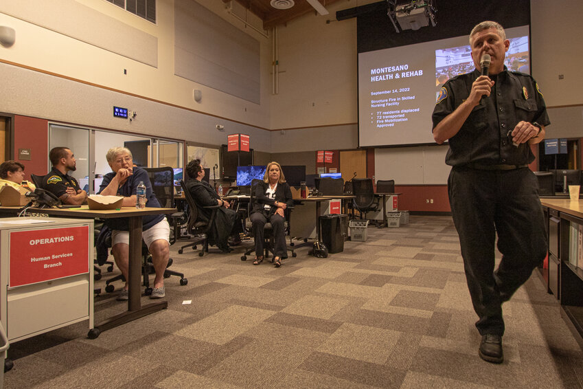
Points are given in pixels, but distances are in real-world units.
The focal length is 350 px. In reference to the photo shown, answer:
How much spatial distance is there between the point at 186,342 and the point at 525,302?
2.32 meters

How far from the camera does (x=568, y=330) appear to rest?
6.39 feet

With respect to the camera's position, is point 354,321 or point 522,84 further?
point 354,321

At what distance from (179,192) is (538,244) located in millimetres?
5328

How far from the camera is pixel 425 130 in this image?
9.14 m

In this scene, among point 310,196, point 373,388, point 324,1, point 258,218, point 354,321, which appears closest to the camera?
point 373,388

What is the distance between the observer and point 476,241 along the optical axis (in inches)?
61.9

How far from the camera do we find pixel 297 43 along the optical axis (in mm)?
11219

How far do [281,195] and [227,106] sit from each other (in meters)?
6.28

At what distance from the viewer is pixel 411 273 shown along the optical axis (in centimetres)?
330

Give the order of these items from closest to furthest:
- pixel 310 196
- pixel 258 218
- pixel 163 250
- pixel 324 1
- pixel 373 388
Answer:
pixel 373 388
pixel 163 250
pixel 258 218
pixel 310 196
pixel 324 1

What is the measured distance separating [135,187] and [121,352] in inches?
49.0

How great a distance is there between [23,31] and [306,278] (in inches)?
228

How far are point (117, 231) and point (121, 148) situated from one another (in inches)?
25.1

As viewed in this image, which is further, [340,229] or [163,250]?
[340,229]

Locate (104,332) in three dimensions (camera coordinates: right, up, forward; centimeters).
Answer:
(-108, -80, 200)

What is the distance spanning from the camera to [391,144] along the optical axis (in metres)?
9.62

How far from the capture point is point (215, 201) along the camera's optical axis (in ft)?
12.8

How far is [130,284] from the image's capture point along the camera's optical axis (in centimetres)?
221

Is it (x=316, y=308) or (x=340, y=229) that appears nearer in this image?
(x=316, y=308)

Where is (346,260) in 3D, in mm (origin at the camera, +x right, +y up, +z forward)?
(631, -761, 3971)

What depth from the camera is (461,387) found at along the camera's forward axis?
1.39 m

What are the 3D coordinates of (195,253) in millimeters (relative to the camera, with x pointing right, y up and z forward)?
(-1253, -774, 4508)
